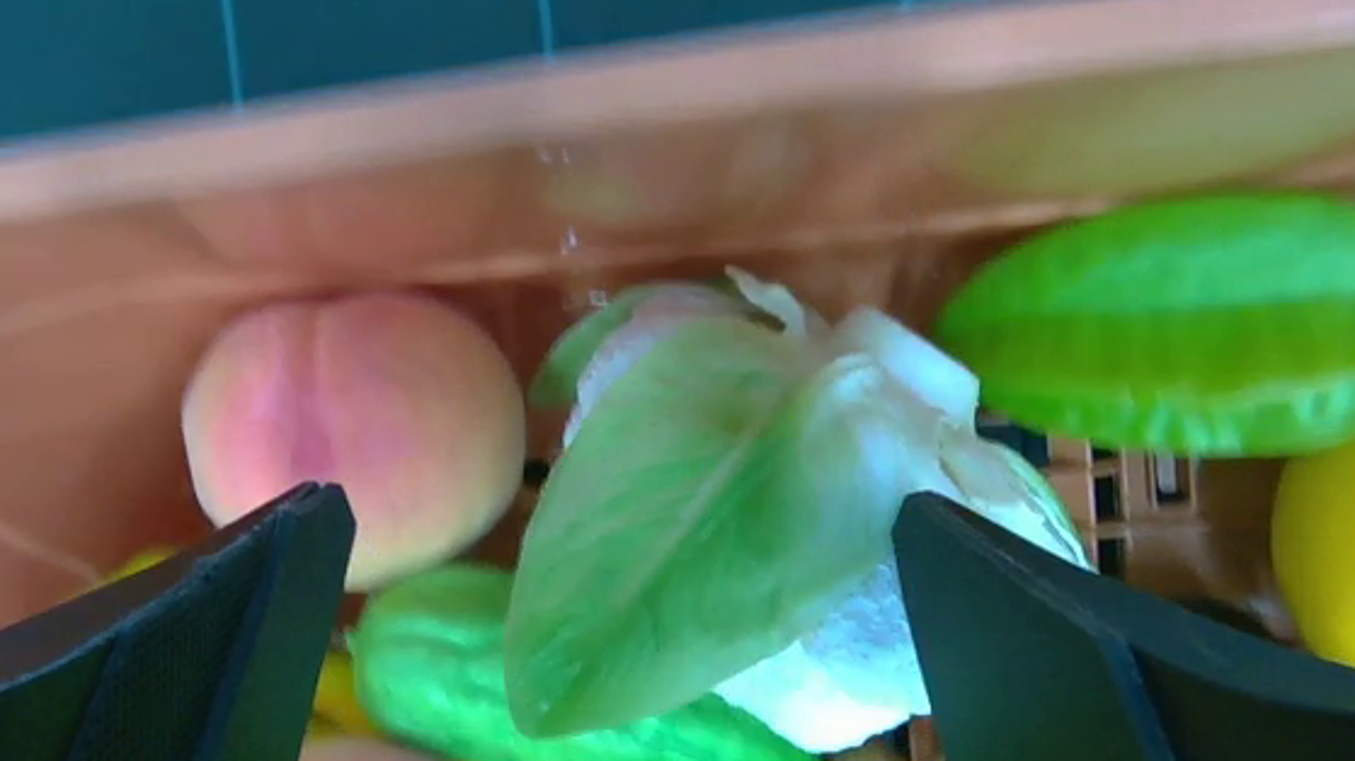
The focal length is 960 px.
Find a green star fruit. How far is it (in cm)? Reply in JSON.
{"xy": [1198, 321], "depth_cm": 18.9}
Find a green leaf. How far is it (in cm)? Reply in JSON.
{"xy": [762, 527], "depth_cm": 15.1}
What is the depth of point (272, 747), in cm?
11.3
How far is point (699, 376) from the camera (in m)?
0.173
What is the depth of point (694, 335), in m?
0.182
